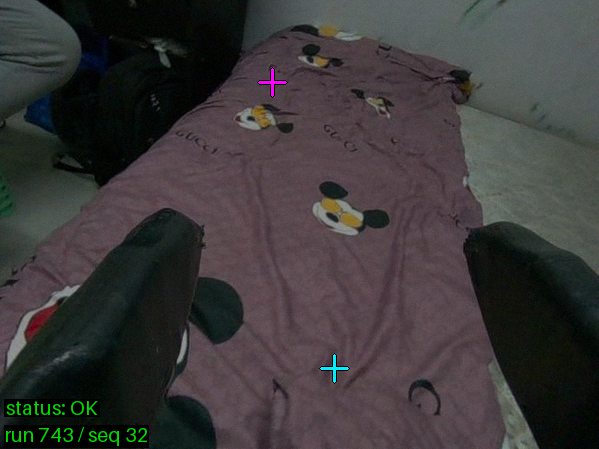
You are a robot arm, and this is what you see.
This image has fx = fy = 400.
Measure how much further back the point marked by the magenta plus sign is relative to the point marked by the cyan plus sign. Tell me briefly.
55.0 cm more distance.

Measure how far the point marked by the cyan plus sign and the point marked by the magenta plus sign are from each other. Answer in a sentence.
They're about 76.9 cm apart.

